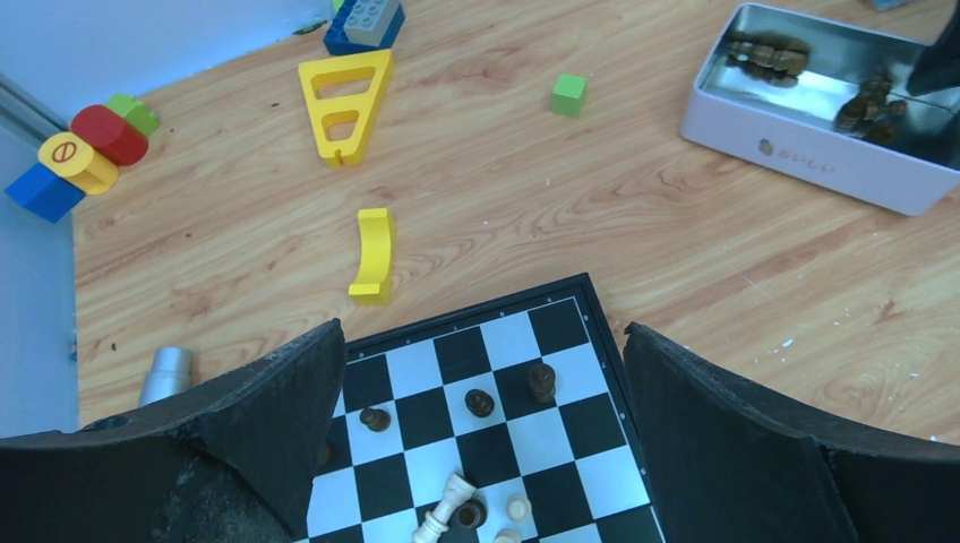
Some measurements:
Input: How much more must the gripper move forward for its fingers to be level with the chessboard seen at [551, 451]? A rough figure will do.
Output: 3 centimeters in the pointing direction.
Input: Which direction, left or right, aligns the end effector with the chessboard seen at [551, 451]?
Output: Right, I think.
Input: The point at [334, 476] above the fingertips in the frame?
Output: No.
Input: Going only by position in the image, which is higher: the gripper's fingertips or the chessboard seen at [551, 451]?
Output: In the image, the gripper's fingertips appear higher than the chessboard seen at [551, 451].
